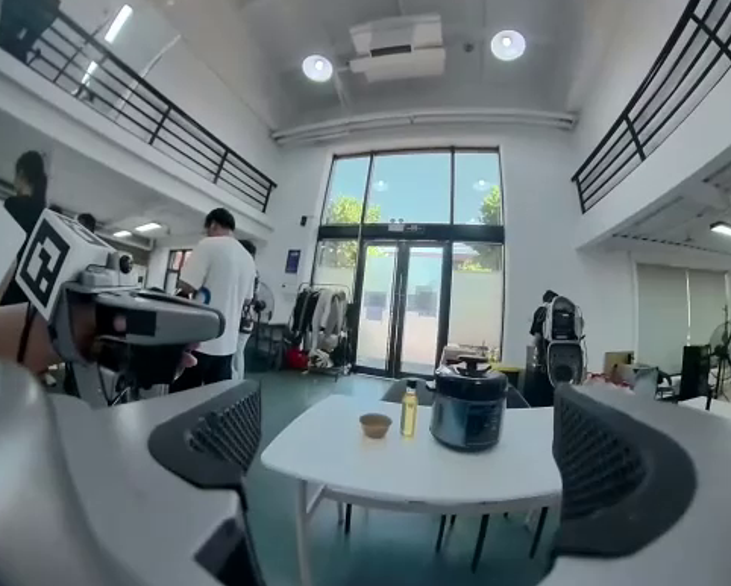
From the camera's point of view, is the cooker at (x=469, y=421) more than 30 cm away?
Yes.
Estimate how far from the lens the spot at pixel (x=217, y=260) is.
147 cm.
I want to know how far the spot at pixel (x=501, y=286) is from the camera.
386 cm.
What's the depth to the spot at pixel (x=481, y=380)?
68 cm.
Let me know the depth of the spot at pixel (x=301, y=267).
503 cm.
